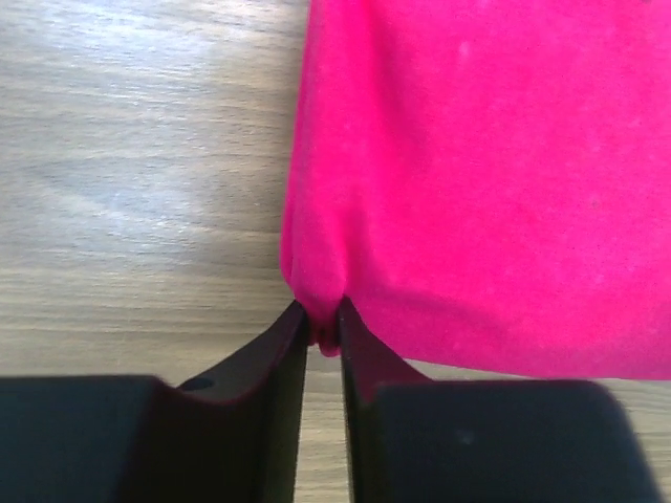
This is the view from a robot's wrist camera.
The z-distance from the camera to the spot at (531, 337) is 16.7 centimeters.
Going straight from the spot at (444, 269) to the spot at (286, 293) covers 5.8 centimeters.
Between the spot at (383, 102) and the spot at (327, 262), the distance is 5.4 centimeters.
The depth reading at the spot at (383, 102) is 12.6 centimeters.
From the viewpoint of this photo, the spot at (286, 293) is 15.1 centimeters away.
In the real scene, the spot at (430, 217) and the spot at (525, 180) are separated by 3.6 centimeters, point to point.
